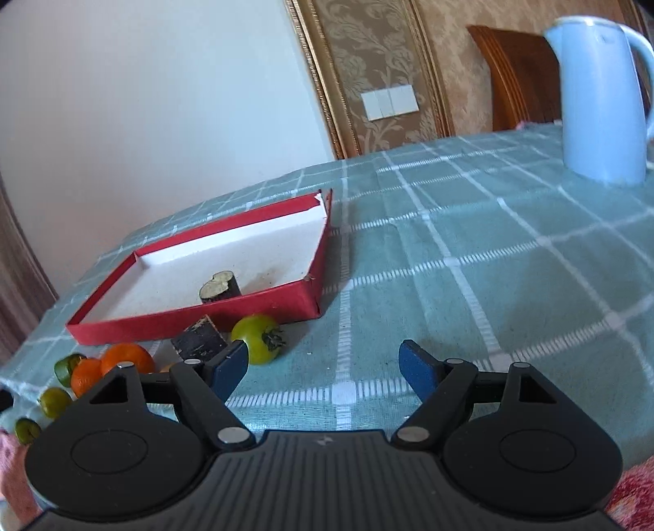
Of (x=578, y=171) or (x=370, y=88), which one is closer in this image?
(x=578, y=171)

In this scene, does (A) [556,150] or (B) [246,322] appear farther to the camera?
(A) [556,150]

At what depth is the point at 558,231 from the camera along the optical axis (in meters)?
0.213

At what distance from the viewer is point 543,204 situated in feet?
0.851

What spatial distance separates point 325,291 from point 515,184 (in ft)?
0.911

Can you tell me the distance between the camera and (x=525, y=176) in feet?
1.081

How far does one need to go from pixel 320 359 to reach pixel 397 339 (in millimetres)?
48

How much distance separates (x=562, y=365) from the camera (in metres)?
0.119

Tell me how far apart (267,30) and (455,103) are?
26.16 inches

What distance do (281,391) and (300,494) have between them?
0.428 feet

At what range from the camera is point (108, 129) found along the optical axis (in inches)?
28.10

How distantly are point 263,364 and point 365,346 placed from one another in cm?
6.5

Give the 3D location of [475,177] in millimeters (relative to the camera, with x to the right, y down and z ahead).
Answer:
(205, -131, 366)

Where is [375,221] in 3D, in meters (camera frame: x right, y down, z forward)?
(0.055, -0.057, 0.327)

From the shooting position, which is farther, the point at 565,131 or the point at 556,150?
the point at 556,150

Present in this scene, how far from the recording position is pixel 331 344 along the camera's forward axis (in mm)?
190

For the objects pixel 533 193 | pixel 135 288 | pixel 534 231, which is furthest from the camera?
pixel 135 288

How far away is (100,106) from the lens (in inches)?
26.36

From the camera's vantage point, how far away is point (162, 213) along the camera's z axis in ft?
2.890

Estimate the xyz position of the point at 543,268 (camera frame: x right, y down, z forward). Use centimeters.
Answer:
(16.2, -0.4, 18.4)

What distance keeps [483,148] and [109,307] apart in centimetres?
66.0

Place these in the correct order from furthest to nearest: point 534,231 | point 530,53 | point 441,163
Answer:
point 530,53
point 441,163
point 534,231

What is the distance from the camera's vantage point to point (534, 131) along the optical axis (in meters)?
0.525
